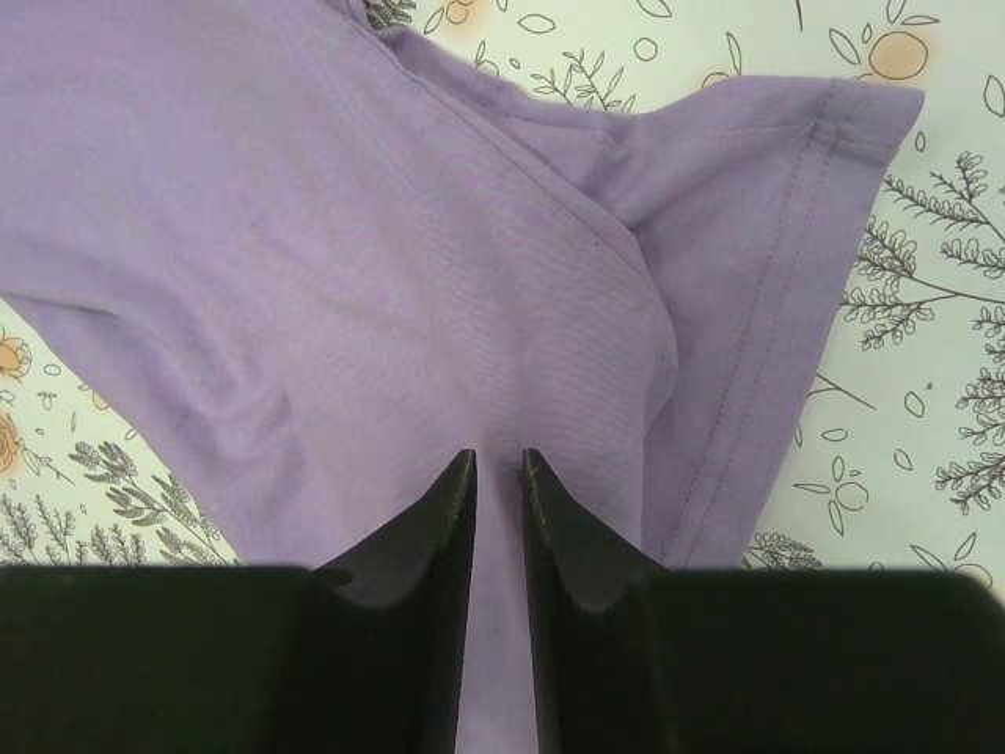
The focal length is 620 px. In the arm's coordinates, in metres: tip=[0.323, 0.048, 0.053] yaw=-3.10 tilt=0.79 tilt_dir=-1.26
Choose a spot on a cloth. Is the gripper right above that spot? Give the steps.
Cloth: pixel (336, 263)
Going straight down, the gripper lands at: (511, 451)
Offset right in the picture ≈ -0.054 m
Offset up in the picture ≈ 0.050 m
Picture right, in the arm's axes = (cos(yaw), sin(yaw)) = (cos(-3.10), sin(-3.10)) = (-0.999, -0.042)
Picture up, in the arm's axes = (-sin(yaw), cos(yaw)) = (0.042, -0.999)
Move = offset right × picture right + offset up × picture up = -0.054 × (-0.999, -0.042) + 0.050 × (0.042, -0.999) = (0.056, -0.048) m
New position = tip + move = (0.323, 0.048) + (0.056, -0.048) = (0.379, 0.000) m
Length of the move = √(0.056² + (-0.048)²) = 0.074 m
Lined up (within 0.02 m)? 0.074 ≥ 0.02, so no
